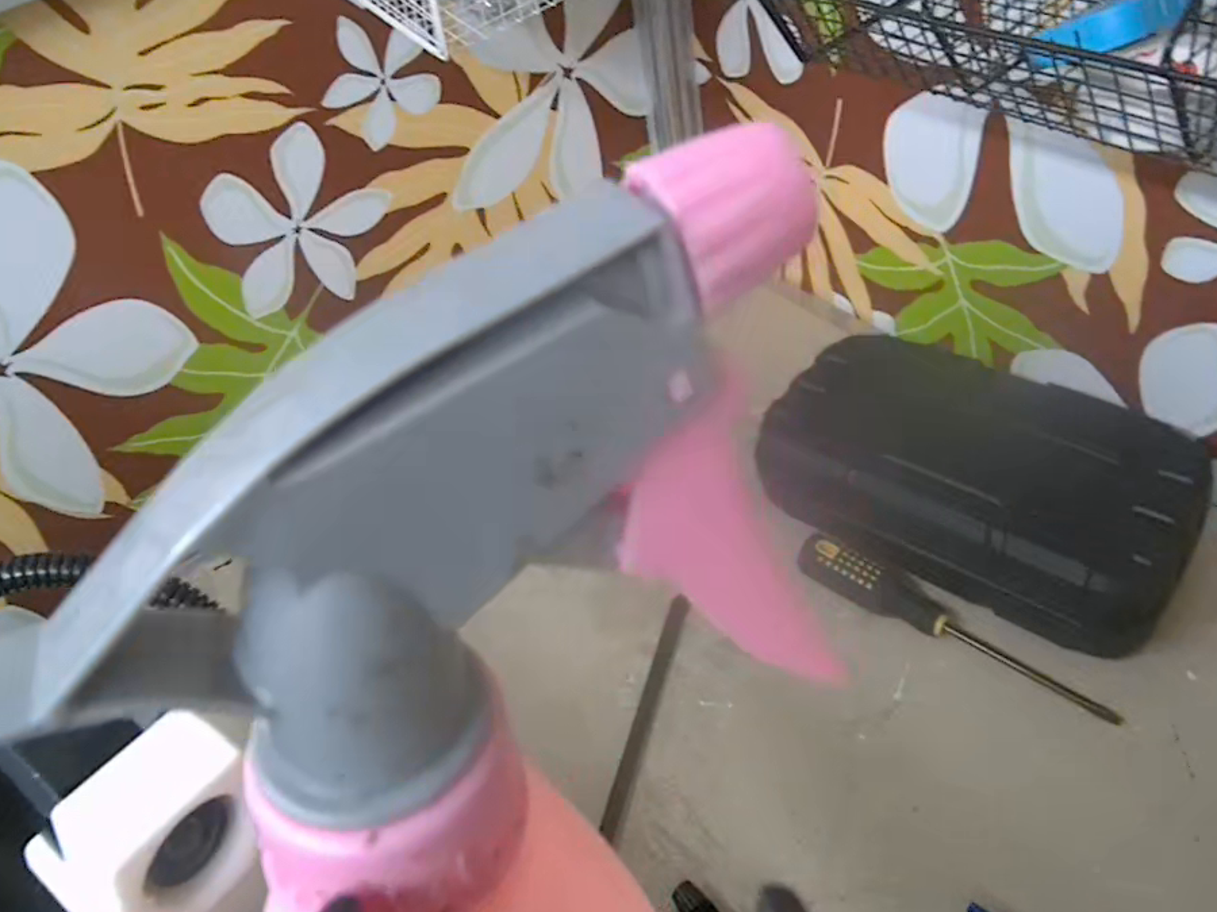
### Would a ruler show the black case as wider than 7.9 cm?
Yes

